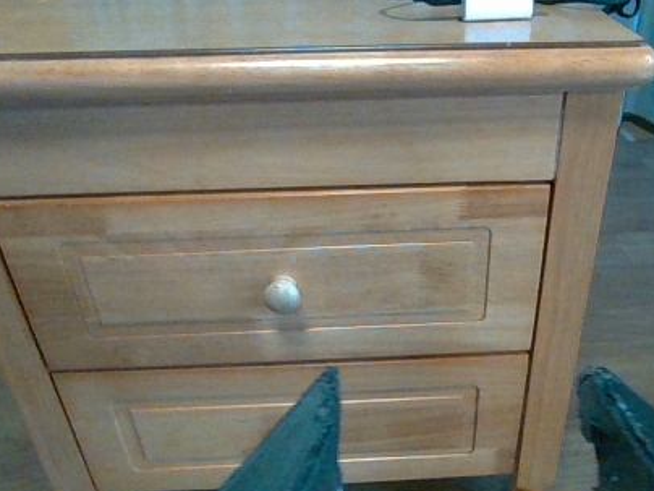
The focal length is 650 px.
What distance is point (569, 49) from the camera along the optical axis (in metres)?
0.366

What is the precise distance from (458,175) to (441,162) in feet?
0.051

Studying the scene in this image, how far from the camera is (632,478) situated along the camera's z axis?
3.09 inches

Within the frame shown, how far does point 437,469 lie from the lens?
57.7cm

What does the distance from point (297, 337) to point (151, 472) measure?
205 mm

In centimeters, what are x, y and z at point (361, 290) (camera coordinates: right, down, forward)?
(2.6, 3.3, 47.0)

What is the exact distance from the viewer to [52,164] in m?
0.427

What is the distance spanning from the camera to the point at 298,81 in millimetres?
375

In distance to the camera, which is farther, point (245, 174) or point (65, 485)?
point (65, 485)

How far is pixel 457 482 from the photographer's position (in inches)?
27.70

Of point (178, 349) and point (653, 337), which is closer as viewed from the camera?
point (178, 349)

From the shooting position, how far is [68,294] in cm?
48.0

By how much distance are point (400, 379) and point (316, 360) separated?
0.070 m

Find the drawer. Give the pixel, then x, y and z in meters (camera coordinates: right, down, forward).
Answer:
(272,273), at (-0.037, 0.019, 0.464)

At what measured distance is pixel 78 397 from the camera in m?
0.537

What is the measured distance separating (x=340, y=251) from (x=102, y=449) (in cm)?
28.6

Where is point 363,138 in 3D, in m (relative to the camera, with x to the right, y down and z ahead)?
(0.024, -0.067, 0.406)

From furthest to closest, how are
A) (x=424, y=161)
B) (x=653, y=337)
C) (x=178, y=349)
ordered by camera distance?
(x=653, y=337) → (x=178, y=349) → (x=424, y=161)
